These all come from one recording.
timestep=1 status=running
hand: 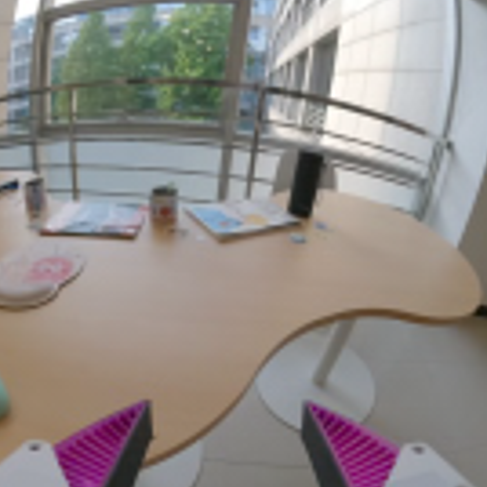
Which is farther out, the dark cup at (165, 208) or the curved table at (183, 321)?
dark cup
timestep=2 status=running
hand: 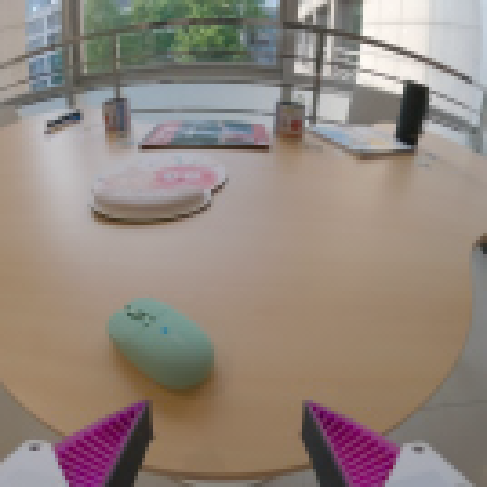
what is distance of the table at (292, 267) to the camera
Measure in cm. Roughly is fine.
35
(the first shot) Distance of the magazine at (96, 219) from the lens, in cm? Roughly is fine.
80
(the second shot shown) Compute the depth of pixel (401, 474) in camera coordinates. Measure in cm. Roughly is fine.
7
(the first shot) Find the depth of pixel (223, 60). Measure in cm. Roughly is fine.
183
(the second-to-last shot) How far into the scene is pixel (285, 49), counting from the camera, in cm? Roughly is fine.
197
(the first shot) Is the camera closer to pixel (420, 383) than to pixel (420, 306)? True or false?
false
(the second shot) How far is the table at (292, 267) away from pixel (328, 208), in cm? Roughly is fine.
16
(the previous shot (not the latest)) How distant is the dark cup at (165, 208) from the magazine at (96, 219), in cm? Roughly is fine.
20
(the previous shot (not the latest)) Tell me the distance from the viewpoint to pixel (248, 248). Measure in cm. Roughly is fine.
78
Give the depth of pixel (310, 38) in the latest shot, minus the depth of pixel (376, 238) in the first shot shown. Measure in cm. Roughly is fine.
68
